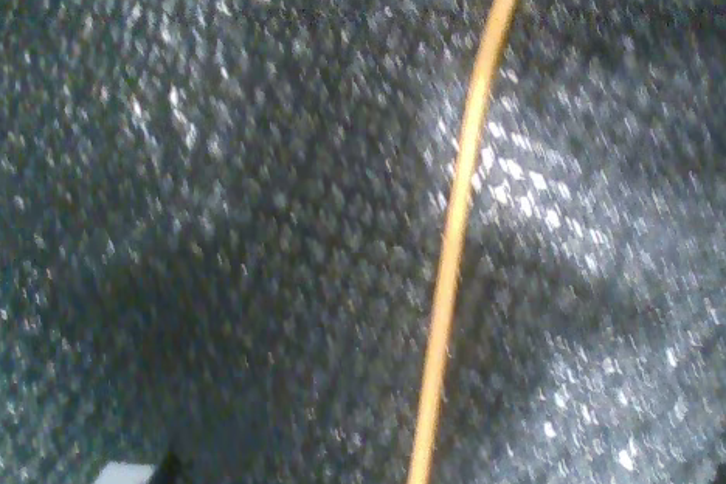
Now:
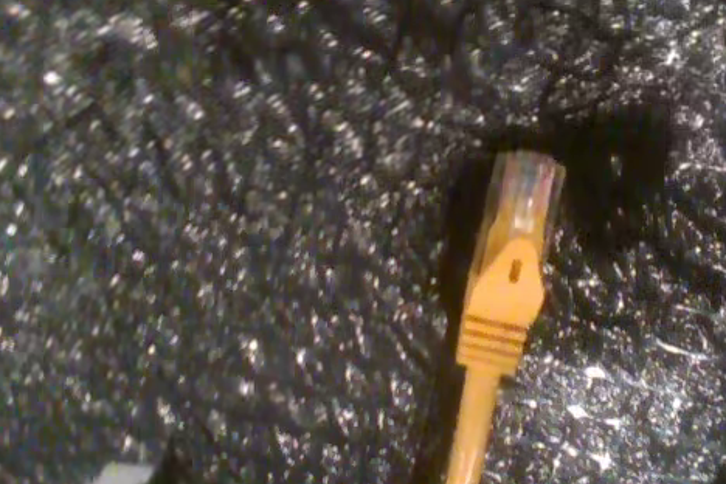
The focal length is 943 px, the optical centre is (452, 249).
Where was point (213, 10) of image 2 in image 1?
out of view
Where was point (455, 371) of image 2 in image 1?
out of view
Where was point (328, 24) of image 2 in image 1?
out of view
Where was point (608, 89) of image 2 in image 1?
out of view
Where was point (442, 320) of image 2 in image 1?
out of view
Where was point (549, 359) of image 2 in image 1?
out of view
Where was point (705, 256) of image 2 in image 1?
out of view
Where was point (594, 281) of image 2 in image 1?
out of view
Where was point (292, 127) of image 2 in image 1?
out of view
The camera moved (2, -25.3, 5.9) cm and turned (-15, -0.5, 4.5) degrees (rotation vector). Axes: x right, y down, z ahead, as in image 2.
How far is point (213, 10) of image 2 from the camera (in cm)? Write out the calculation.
Match in image 1: out of view, so can't triangulate
Depth by eye ≈ 15.1 cm
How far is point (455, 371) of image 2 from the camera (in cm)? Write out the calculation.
Match in image 1: out of view, so can't triangulate
Depth by eye ≈ 17.7 cm
